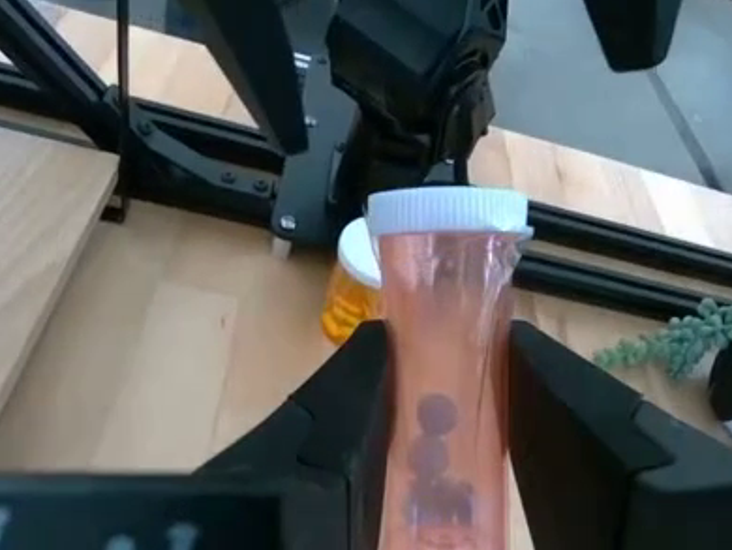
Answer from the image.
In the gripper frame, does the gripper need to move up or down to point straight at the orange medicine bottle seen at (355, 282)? down
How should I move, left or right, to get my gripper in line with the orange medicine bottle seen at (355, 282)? left
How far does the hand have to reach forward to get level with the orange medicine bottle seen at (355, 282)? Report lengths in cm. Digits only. 19.3
